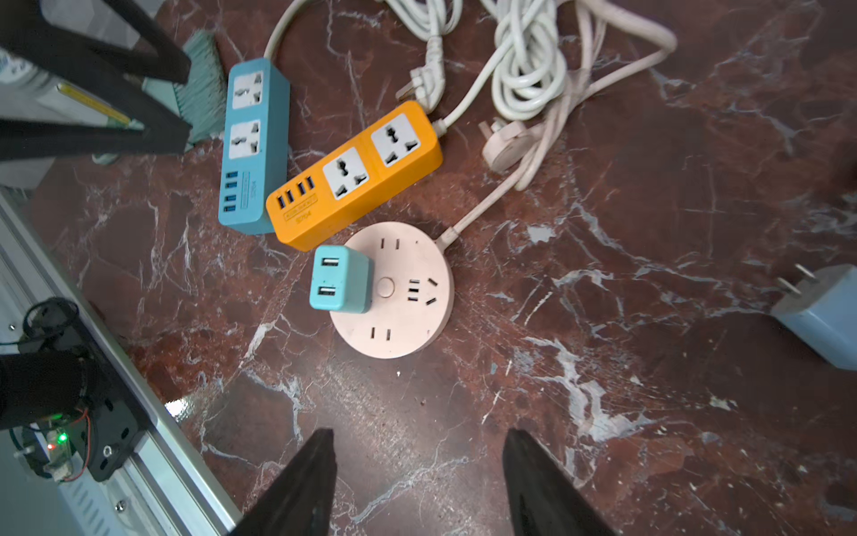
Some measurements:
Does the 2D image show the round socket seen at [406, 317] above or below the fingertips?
Above
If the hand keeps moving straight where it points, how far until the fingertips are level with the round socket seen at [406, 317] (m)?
0.127 meters
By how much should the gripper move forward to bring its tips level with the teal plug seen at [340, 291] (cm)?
10.5 centimeters
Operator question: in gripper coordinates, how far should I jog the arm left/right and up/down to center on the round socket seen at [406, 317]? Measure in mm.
Left by 11 millimeters and down by 44 millimeters
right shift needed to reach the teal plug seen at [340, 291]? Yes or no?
No
